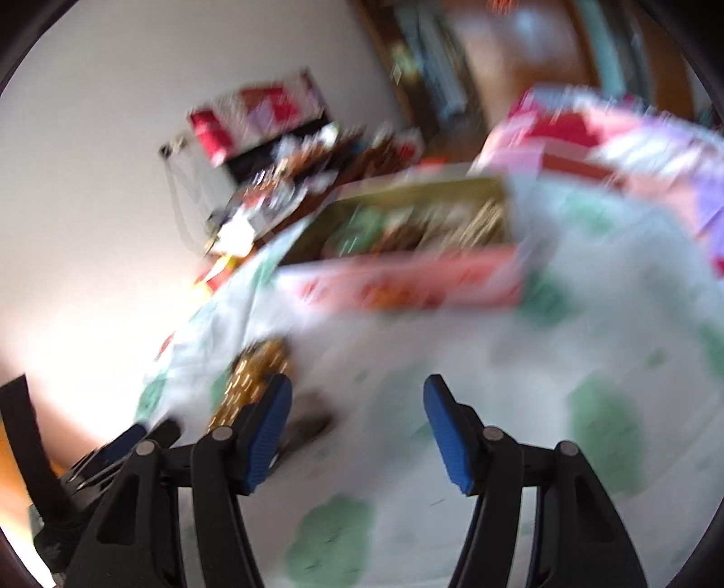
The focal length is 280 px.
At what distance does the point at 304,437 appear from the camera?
0.522 ft

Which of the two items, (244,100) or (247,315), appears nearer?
(247,315)

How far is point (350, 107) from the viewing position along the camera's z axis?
1.89 metres

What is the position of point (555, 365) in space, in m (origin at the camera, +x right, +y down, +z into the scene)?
(0.115, 0.032, 0.124)

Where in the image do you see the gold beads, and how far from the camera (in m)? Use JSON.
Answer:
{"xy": [254, 375], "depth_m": 0.187}

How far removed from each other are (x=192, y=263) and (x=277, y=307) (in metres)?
1.34

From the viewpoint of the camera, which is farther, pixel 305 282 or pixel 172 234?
pixel 172 234

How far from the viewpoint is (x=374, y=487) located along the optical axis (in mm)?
121

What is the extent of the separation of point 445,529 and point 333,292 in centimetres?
17.6

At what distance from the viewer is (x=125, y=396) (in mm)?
1089

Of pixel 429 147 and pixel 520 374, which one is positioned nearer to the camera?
pixel 520 374

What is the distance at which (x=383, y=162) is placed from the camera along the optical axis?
1719mm

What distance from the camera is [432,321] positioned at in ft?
0.62

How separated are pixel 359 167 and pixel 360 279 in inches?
63.58

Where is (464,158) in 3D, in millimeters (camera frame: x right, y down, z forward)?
(1006, -1354, 2085)

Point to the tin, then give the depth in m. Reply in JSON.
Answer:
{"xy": [407, 281], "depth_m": 0.179}

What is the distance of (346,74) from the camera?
1.78 m

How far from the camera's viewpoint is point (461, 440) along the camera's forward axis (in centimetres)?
7.3

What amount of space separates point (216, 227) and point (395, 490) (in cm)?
154.1
